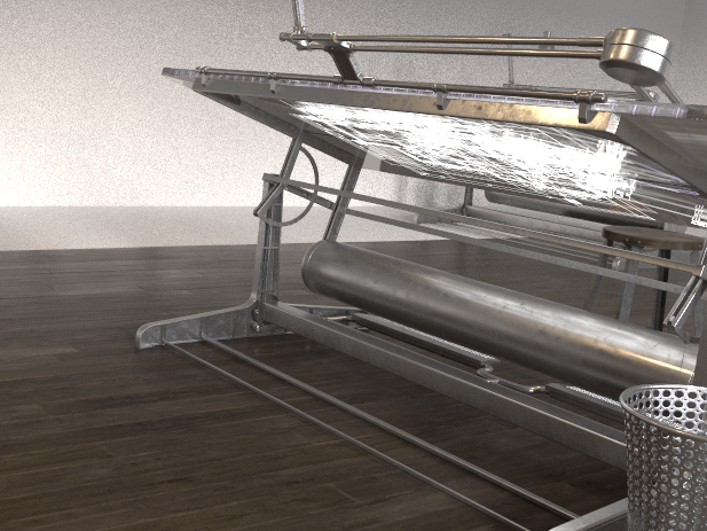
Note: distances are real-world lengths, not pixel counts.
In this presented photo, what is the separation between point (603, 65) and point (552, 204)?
533cm

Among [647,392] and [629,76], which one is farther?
[647,392]

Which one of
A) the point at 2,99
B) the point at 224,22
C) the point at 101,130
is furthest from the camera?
the point at 224,22

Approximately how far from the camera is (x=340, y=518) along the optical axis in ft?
7.03

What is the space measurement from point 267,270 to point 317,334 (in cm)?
38

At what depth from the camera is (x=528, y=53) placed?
202 centimetres

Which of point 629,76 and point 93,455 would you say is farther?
point 93,455

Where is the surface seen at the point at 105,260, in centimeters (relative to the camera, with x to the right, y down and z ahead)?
(-118, -2, 476)

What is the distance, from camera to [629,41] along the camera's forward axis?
1748 millimetres

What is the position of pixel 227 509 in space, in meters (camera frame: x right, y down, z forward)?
(-0.27, 0.51, 2.13)

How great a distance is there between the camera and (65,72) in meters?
6.37

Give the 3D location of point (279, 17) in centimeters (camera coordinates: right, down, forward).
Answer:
(-54, -179, 729)

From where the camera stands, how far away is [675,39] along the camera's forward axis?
10.2m

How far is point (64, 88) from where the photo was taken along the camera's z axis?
6.38 metres

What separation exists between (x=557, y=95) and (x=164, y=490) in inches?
46.0

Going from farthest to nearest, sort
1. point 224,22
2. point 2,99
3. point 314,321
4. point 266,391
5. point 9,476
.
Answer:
1. point 224,22
2. point 2,99
3. point 314,321
4. point 266,391
5. point 9,476

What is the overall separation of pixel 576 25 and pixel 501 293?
6.93 m

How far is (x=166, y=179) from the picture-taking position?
696cm

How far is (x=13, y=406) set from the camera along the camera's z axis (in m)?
2.62

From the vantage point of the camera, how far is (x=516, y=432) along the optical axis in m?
2.84

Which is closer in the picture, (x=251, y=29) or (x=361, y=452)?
(x=361, y=452)

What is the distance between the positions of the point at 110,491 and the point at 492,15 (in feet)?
23.5

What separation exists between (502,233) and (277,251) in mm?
3864
